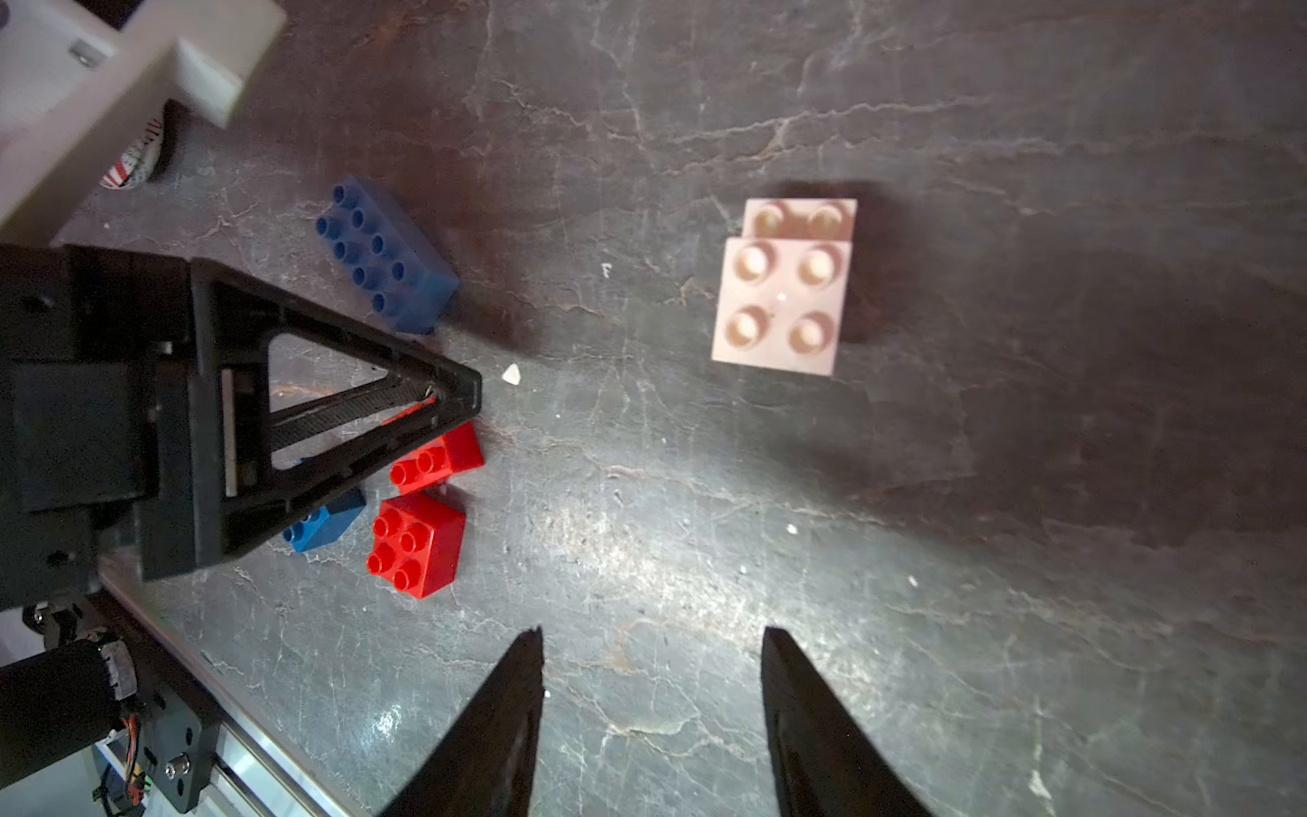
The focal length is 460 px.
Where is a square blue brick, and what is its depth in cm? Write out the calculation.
Position in the image: (383, 250)
Edge pixels: (332, 193), (436, 317)
Size in pixels = √((436 − 332)² + (317 − 193)²) = 162 px
True size ≈ 7.0 cm
Distance from the camera = focal length × true size / size in pixels = 460 × 7.0 / 162 = 19.9 cm
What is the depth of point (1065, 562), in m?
0.132
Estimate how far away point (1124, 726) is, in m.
0.128
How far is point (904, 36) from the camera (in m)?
0.142
